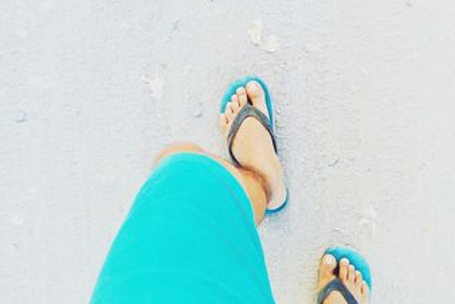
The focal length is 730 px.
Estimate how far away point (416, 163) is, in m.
1.427
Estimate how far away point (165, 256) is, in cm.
107.1
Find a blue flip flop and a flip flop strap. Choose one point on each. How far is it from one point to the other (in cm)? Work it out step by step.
Blue flip flop: pixel (254, 115), depth ≈ 143.3 cm
Flip flop strap: pixel (239, 123), depth ≈ 144.0 cm
Offset in the image plane ≈ 3.3 cm
Depth offset = 144.0 - 143.3 = 0.7 cm
Total distance = √(offset in the image plane² + depth offset²) = √(3.3² + 0.7²) = 3.4 cm
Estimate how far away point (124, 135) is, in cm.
146.7
